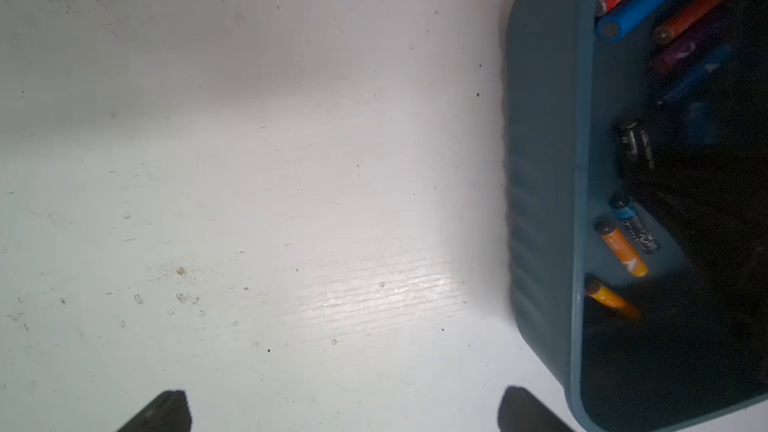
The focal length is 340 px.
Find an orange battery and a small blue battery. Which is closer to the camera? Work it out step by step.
Orange battery: pixel (613, 237), depth ~ 20.9 cm
Small blue battery: pixel (623, 18), depth ~ 16.6 cm
Depths: 16.6 < 20.9
Answer: small blue battery
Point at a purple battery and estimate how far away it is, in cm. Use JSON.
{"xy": [712, 27], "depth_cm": 17.8}
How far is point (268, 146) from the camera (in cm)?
17.0
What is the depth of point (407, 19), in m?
0.16
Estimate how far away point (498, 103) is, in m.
0.18
